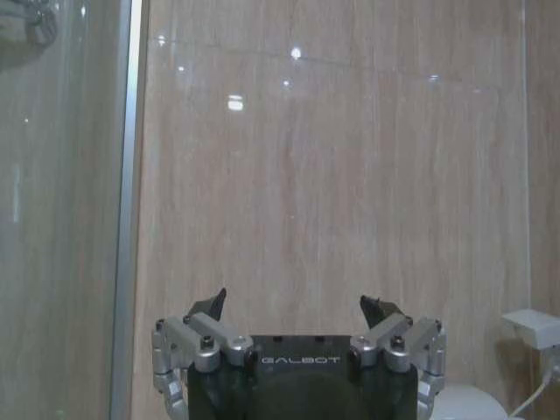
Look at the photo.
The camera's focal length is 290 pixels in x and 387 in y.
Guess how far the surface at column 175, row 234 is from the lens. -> 68.3cm
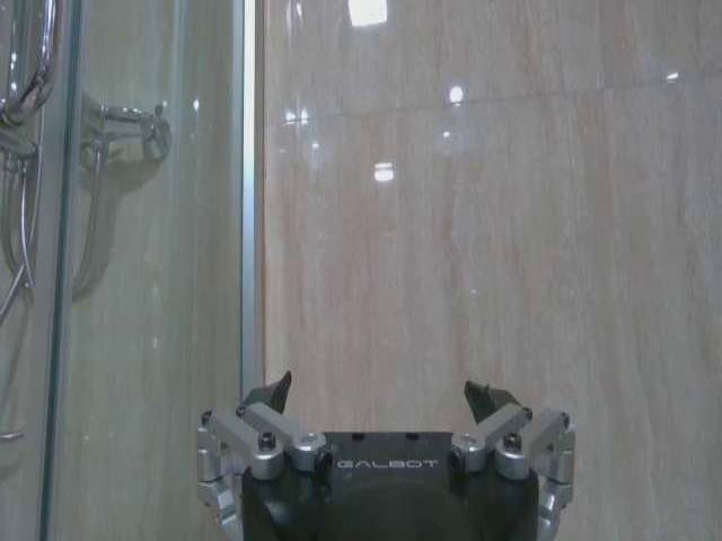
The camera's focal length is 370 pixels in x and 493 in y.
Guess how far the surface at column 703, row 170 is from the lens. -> 63.3cm
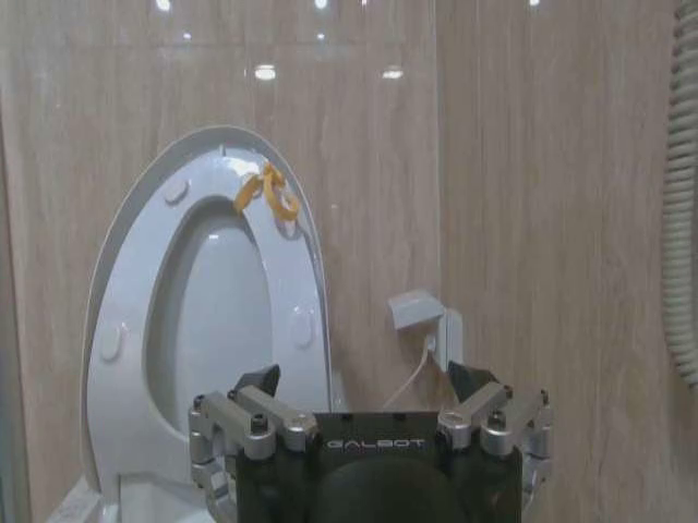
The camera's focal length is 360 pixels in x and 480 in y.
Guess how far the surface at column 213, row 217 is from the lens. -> 61.9cm
